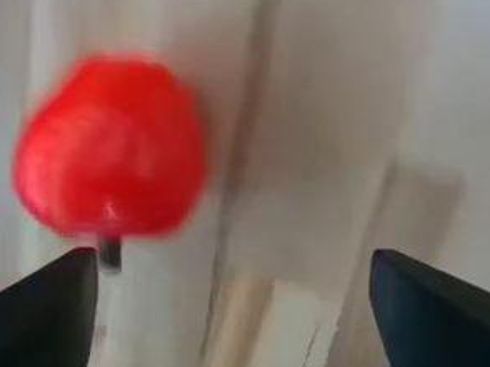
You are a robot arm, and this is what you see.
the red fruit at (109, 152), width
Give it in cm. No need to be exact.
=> Close to 5 centimetres.
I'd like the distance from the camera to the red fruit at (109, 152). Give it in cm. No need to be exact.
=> Estimated at 15 centimetres.
